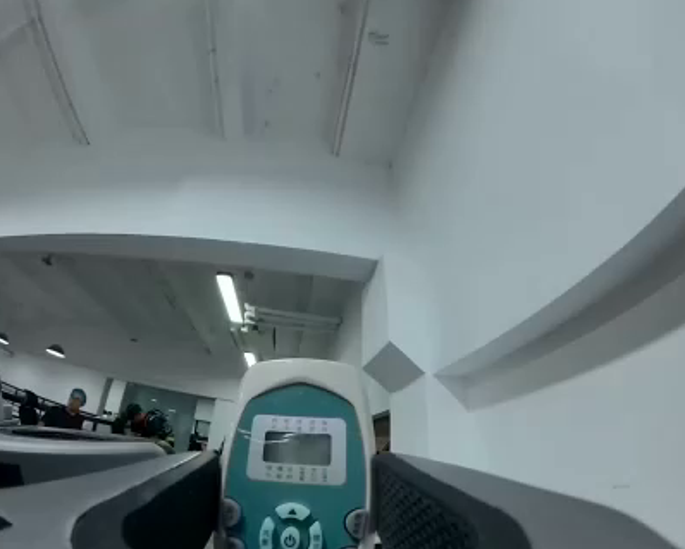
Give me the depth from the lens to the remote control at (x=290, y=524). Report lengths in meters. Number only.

0.058

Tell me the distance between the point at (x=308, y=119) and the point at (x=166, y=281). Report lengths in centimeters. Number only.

290.8

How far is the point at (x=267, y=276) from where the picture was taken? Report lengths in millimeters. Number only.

3158

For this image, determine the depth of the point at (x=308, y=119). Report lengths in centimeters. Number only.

196.9

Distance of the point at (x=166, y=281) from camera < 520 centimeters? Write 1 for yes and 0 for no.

1

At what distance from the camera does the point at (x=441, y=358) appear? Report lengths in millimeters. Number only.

980

